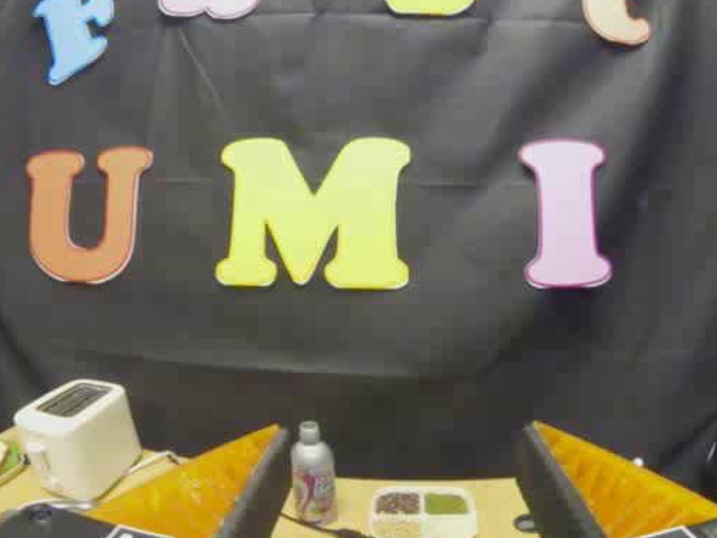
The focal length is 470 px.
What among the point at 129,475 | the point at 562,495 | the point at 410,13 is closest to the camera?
the point at 562,495

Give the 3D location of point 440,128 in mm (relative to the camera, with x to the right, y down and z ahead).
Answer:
(142, -279, 772)

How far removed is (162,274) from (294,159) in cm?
34.7

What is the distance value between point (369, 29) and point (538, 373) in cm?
79.5

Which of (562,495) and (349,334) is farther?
(349,334)

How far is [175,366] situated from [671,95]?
1124 millimetres

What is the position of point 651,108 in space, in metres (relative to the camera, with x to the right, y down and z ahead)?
(0.530, -0.333, 0.678)

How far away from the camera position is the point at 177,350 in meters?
0.836

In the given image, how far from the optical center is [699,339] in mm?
702

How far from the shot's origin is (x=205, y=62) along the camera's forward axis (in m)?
0.813

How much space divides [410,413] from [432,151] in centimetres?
53.5

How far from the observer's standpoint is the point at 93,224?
82.7 cm

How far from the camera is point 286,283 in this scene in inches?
32.14

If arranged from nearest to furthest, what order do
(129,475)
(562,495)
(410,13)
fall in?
(562,495), (129,475), (410,13)

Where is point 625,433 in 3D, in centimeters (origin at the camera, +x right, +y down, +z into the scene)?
(51.6, 37.5, 75.1)

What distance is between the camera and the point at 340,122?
2.625 feet

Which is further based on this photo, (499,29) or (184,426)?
(184,426)

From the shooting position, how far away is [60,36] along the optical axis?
0.818m

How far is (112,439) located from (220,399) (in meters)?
0.240

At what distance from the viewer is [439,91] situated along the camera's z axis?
30.39 inches

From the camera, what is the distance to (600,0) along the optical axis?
2.278 feet

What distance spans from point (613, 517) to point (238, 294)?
0.791 m

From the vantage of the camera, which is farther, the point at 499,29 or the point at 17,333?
the point at 17,333
